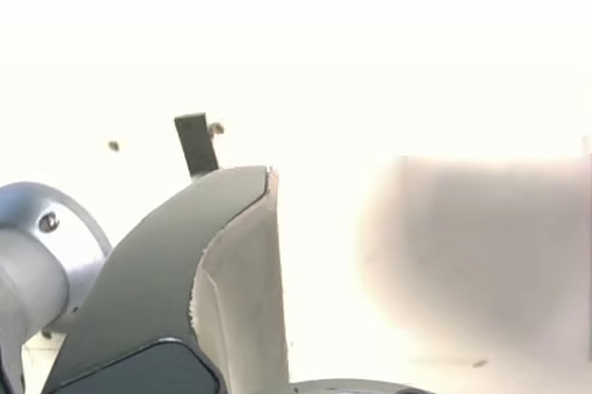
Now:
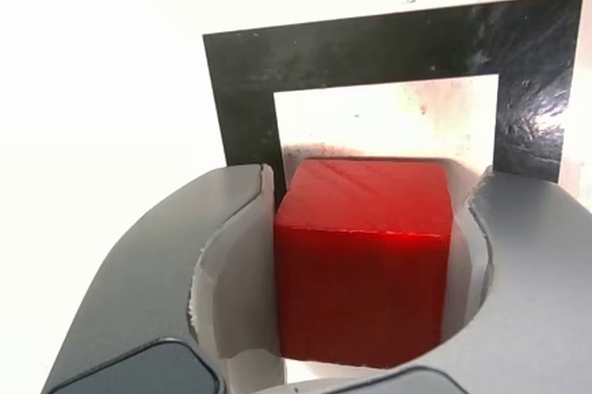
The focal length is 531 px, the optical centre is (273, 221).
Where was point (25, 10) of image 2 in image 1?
[458, 145]
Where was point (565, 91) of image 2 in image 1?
out of view
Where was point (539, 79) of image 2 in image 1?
out of view
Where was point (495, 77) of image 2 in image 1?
out of view
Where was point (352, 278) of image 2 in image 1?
out of view
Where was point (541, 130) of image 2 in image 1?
out of view
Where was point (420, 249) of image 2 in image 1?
out of view
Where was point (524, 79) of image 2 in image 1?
out of view
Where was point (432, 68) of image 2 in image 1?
out of view
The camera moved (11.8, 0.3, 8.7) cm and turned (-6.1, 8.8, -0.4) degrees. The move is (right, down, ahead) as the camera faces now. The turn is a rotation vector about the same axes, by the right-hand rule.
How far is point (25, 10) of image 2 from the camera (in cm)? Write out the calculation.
Match in image 1: (458, 145)
Lens distortion: small
With the camera's turn undone = (458, 145) rotated by (6.1, -8.8, 0.4) degrees = (374, 91)
Disparity in x = 374 - 25 = 349 px
Pixels from centre = 374 - 273 = 101 px
Depth = (focal length * move right - pixels from centre * move ahead) / disparity = (531 * 11.8 - 101 * 8.7) / 349 = (6265.8 - 878.7) / 349 = 5387.1 / 349 = 15.4 cm
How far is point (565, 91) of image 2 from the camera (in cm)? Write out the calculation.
Match in image 1: out of view, so can't triangulate
Depth by eye ≈ 13.7 cm
